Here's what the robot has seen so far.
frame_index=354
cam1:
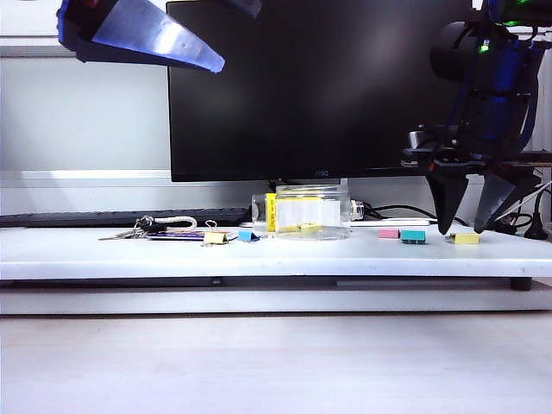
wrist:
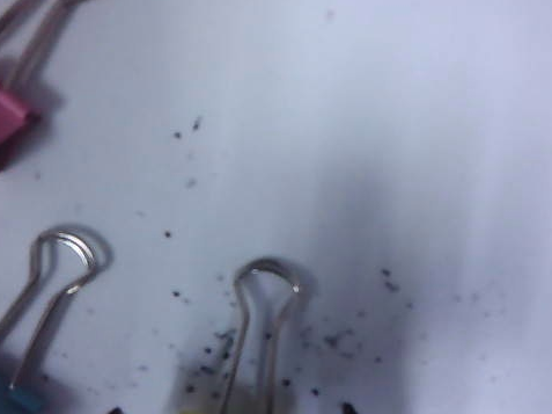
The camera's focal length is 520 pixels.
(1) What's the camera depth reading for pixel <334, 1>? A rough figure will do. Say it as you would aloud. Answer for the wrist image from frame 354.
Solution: eleven centimetres
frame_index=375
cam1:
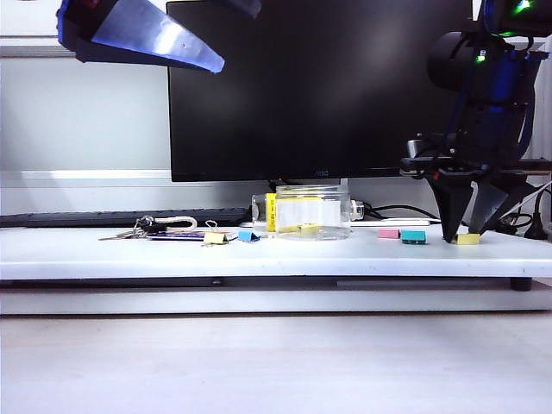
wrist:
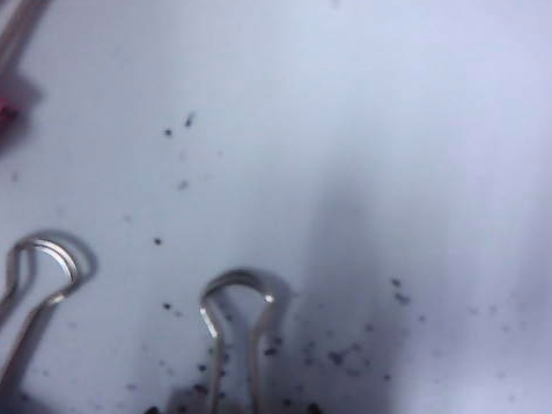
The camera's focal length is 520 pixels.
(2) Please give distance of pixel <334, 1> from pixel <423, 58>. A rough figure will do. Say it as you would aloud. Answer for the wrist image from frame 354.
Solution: two centimetres
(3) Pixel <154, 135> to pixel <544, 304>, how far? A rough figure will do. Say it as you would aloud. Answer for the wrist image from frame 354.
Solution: nine centimetres
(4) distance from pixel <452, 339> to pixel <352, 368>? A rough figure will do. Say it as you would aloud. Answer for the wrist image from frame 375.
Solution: two centimetres
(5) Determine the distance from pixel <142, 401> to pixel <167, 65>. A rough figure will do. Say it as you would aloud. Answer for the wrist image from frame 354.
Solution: seven centimetres
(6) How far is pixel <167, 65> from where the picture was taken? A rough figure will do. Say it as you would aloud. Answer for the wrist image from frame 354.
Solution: eleven centimetres
